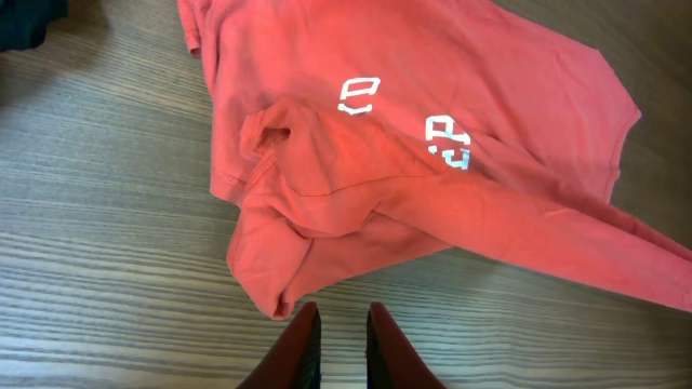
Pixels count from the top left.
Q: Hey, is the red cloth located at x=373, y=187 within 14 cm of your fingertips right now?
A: no
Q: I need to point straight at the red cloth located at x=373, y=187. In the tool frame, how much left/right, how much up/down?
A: 2.7 cm to the right / 7.4 cm down
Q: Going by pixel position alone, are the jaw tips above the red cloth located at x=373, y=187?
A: no
